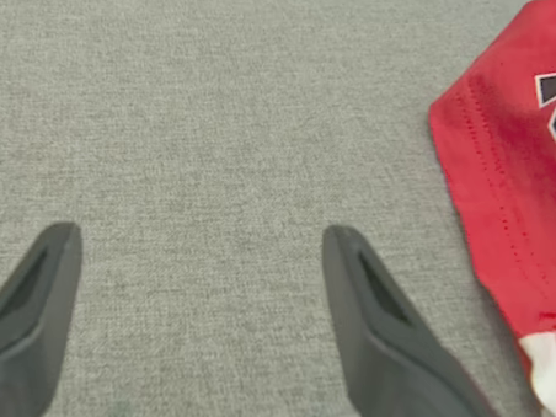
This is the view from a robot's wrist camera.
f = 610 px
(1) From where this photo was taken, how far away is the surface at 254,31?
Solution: 263mm.
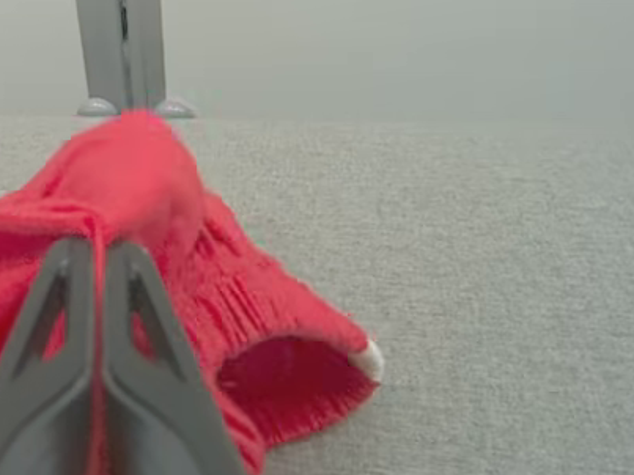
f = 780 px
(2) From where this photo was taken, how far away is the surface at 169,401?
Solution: 76mm.
